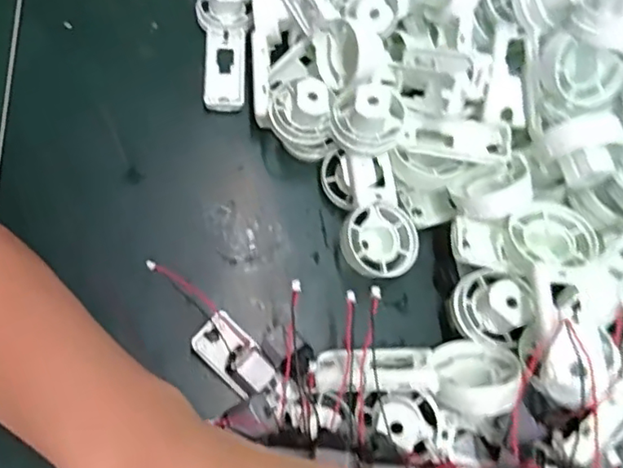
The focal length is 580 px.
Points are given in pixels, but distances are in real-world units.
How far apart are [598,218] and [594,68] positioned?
76 mm

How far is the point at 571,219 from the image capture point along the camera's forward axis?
31.8cm

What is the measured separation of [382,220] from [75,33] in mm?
238

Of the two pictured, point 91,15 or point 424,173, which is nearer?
point 424,173

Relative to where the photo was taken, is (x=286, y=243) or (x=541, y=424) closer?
(x=541, y=424)

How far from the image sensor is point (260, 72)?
34.4cm

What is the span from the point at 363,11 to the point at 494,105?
0.293 ft

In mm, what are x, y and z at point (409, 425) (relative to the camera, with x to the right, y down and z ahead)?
(43, 87, 289)

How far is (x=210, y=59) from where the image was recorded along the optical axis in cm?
36.5

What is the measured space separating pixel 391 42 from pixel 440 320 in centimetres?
16.9

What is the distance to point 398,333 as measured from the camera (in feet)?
1.102

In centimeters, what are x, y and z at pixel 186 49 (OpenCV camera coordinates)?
(-8.3, -12.3, 36.8)

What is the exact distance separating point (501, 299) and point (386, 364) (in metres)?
0.064

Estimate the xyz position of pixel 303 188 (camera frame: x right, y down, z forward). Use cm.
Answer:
(-0.6, -2.8, 35.3)

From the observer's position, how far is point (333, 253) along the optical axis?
0.345 m

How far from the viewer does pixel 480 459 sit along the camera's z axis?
30.5cm

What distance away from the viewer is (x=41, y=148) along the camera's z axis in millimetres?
344

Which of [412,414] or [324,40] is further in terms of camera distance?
[324,40]

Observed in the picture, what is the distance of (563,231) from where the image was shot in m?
0.320

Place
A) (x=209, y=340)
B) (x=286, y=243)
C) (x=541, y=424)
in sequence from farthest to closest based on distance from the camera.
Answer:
1. (x=286, y=243)
2. (x=209, y=340)
3. (x=541, y=424)

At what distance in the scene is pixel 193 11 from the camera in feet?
1.226

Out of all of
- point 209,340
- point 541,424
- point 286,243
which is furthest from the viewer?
point 286,243

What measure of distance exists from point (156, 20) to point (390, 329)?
0.249m
